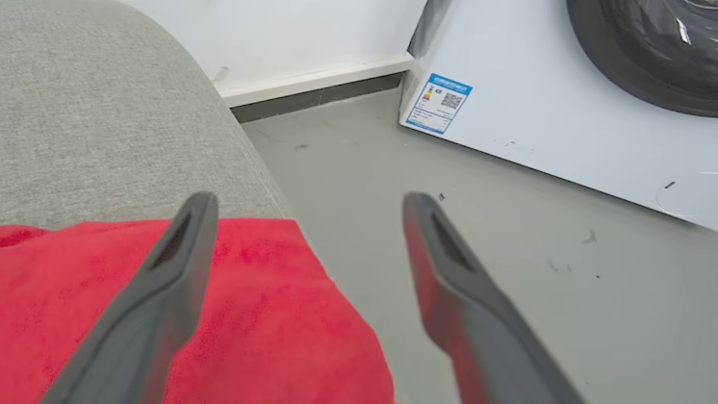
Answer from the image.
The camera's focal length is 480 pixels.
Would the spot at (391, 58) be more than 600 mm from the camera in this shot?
yes
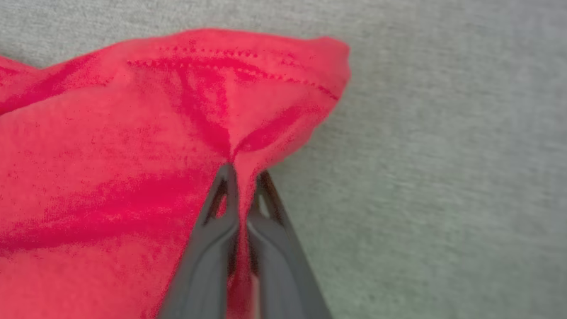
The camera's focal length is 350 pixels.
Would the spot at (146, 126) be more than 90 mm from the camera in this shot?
yes
